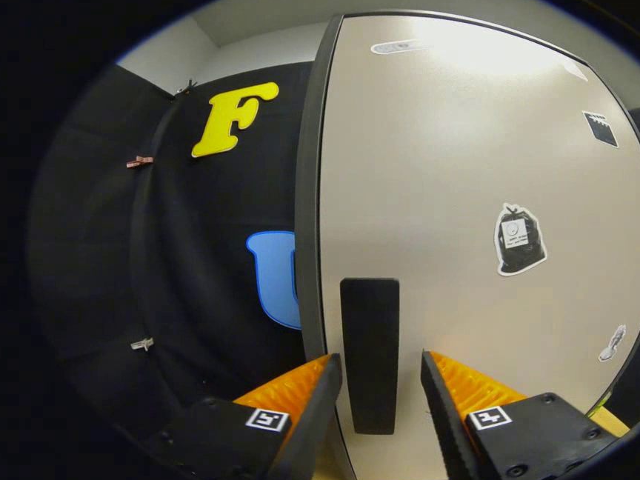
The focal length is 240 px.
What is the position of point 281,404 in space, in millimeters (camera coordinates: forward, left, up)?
(78, 22, -76)

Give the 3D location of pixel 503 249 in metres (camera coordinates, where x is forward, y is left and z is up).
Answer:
(0.124, -0.116, -0.005)

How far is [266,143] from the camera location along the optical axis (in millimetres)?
660

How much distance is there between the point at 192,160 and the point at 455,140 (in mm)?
792

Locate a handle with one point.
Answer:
[368,353]

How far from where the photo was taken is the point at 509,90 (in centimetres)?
11.5

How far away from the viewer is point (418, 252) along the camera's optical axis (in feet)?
0.455

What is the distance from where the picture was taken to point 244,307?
0.615 metres

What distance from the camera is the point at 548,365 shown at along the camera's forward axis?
10.7cm

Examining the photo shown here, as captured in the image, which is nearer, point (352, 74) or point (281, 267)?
point (352, 74)

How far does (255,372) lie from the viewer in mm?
594

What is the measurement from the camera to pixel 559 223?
4.30 inches

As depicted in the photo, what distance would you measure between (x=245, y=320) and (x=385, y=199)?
23.44 inches

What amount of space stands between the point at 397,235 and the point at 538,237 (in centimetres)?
10.2

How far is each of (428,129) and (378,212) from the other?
0.075 metres

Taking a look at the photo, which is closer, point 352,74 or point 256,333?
point 352,74

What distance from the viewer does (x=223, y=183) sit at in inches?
26.15

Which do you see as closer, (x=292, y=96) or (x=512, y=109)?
(x=512, y=109)
